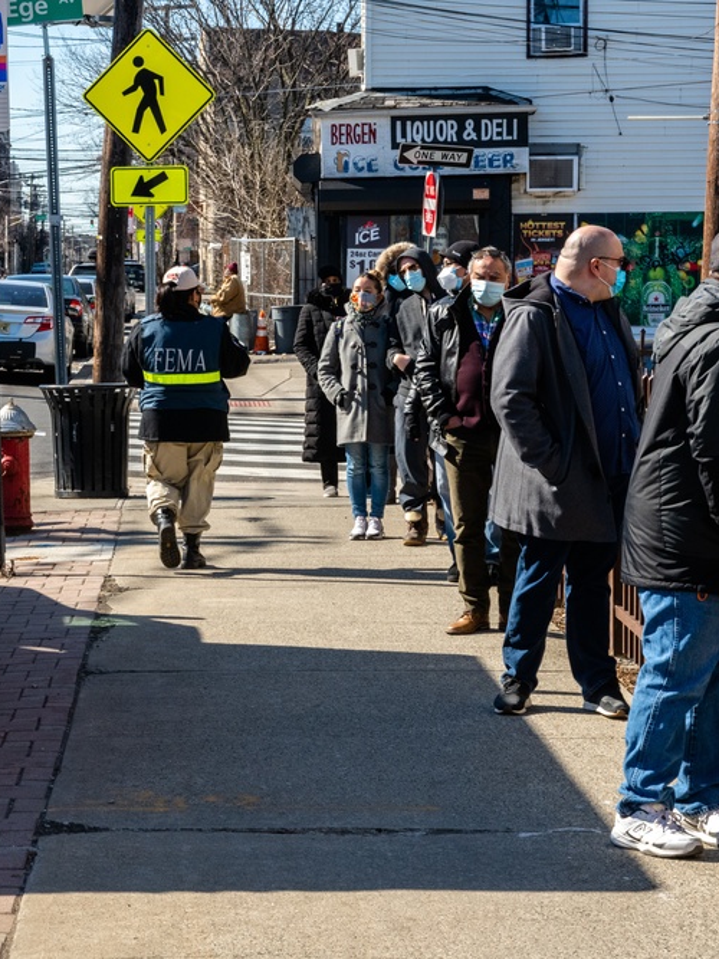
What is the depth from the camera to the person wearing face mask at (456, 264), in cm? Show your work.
Opposite edges: (466, 240), (445, 294)
Actual span across the view ≈ 31.1 cm
Apparent span = √((466 - 445)² + (294 - 240)²) = 58 px
Focal length ≈ 1710 px
Distance = focal length · actual span / apparent span = 1710 · 31.1 / 58 = 916.9 cm
